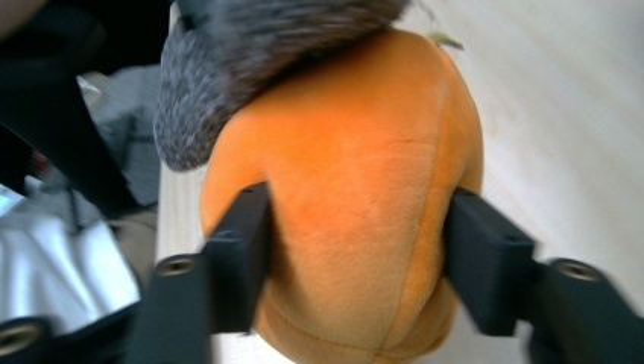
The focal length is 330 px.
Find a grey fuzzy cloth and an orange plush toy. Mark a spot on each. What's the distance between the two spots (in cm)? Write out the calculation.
Grey fuzzy cloth: at (224, 56), depth ~ 10.4 cm
Orange plush toy: at (351, 129), depth ~ 8.5 cm
Offset in the image plane ~ 4.6 cm
Depth offset = 10.4 - 8.5 = 1.9 cm
Straight-line distance = sqrt(offset in the image plane**2 + depth offset**2) = sqrt(4.6**2 + 1.9**2) = 5.0 cm
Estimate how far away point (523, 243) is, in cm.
6.7
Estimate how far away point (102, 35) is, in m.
0.315
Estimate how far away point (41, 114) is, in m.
0.345
